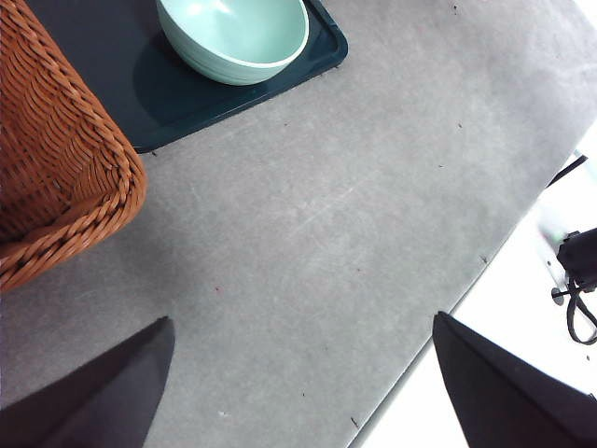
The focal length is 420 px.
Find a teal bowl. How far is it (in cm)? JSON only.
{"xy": [239, 42], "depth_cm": 37.9}
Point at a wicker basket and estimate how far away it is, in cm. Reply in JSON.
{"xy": [73, 186], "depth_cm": 26.2}
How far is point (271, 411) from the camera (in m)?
0.29
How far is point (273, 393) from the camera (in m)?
0.29
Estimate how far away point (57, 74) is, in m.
0.24
